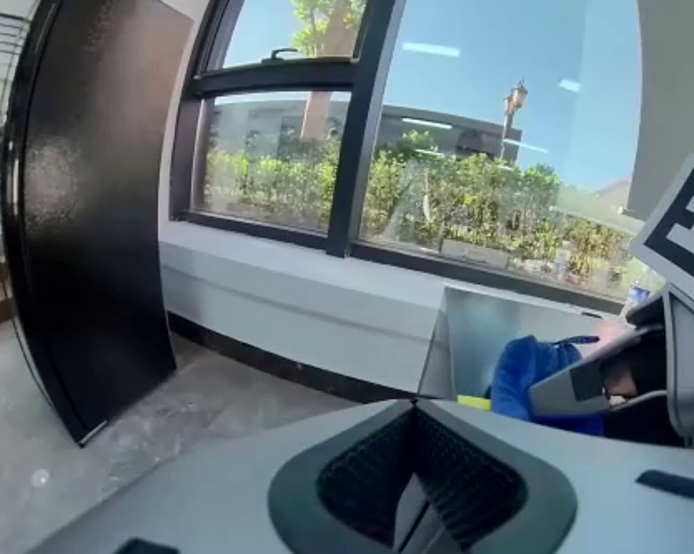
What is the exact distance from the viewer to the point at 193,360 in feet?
2.936

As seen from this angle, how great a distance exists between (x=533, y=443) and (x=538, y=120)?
1049 mm

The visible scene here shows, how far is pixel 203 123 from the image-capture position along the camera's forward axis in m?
1.135

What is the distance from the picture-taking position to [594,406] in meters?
0.079

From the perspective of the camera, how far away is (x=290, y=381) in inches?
33.45

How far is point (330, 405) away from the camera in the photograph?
76.6 centimetres

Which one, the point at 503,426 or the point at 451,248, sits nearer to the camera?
the point at 503,426

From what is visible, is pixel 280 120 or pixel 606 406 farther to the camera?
pixel 280 120

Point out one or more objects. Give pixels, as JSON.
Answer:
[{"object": "tall black panel", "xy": [90, 190]}, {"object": "window wall", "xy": [381, 107]}]

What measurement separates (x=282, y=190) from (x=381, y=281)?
2.091ft

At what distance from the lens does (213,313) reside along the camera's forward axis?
878 millimetres

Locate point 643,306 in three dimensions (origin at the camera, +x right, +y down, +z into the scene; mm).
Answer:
(129, 14, 63)

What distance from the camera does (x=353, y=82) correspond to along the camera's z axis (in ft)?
2.439

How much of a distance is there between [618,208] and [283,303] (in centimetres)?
126.3

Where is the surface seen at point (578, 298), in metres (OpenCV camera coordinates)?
(0.834, 0.081, 0.671)

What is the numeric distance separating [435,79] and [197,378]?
1339 millimetres

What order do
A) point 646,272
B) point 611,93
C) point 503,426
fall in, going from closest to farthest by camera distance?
point 503,426 → point 646,272 → point 611,93

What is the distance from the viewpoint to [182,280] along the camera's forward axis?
892mm
